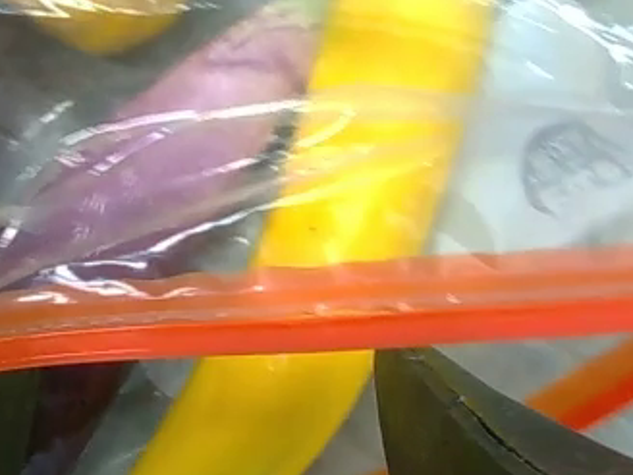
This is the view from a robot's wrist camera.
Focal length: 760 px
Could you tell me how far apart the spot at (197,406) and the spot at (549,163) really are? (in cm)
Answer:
11.3cm
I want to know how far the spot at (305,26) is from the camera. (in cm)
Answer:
18.3cm
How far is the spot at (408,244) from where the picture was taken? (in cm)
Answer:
17.3cm
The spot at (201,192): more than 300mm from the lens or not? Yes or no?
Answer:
No
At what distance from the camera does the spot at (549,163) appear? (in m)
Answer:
0.205m
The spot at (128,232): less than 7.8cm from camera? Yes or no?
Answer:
No
